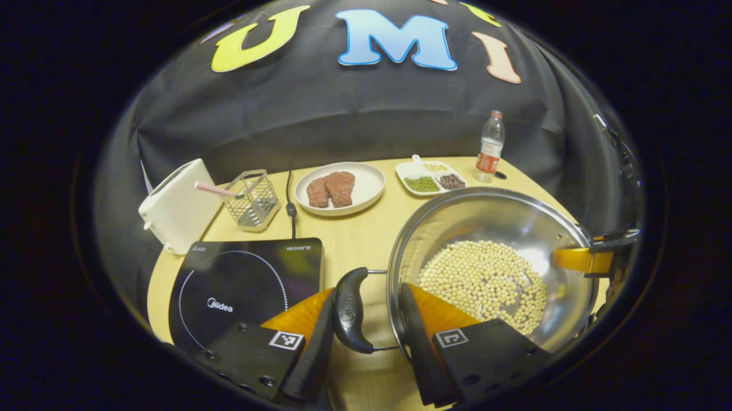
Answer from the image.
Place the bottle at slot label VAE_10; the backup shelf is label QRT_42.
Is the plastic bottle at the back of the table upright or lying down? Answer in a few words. It is upright
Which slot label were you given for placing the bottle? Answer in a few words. VAE_10
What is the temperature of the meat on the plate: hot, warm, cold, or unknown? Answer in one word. Unknown
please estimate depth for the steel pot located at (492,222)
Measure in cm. 22.4 centimeters
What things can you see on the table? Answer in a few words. Cooktop, metal pot, plate of meat, divided dish, bottle, wire basket, white appliance
